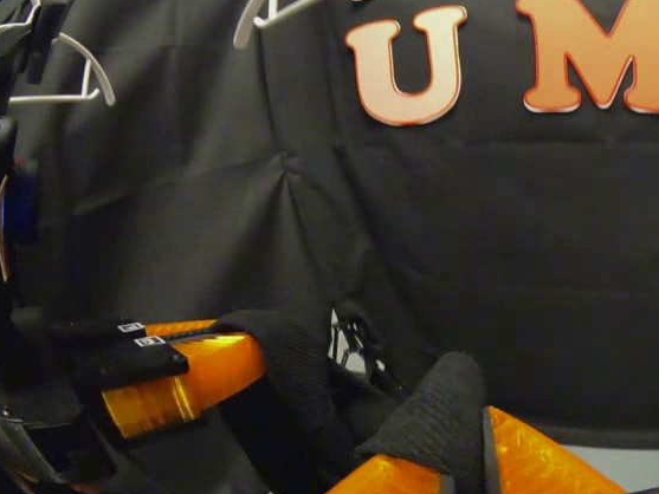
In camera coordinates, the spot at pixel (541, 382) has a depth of 81 cm.
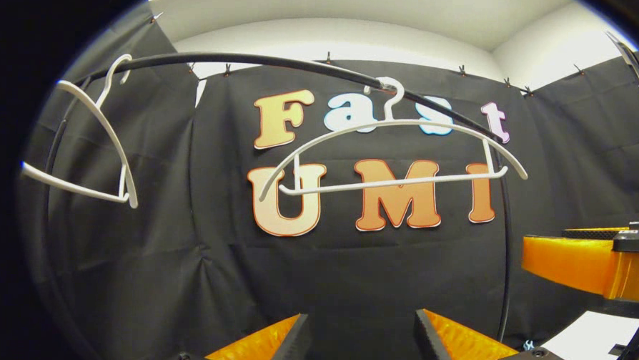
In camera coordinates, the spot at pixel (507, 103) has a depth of 82 cm.
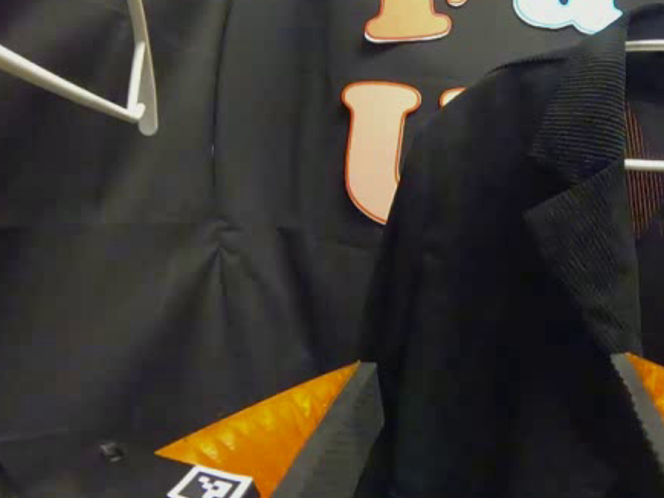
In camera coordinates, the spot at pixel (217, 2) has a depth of 90 cm.
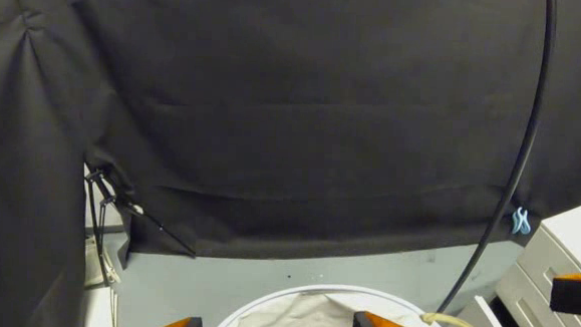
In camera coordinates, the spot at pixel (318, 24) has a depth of 63 cm.
